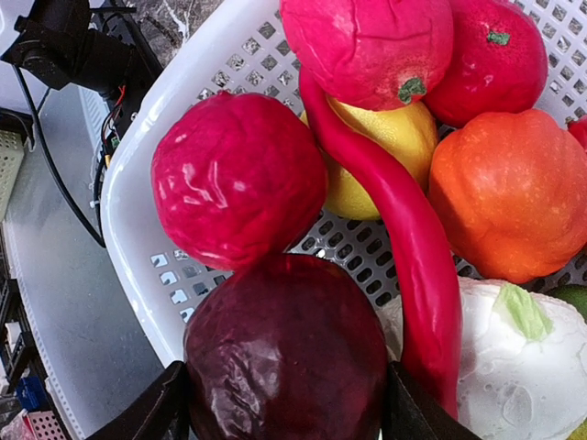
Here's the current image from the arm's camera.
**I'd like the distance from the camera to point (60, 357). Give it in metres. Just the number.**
0.36

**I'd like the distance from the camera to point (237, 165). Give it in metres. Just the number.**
0.10

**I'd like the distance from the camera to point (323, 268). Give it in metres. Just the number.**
0.09

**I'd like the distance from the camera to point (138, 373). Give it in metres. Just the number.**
0.28

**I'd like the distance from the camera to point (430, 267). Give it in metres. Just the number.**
0.09

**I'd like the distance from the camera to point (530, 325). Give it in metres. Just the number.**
0.08

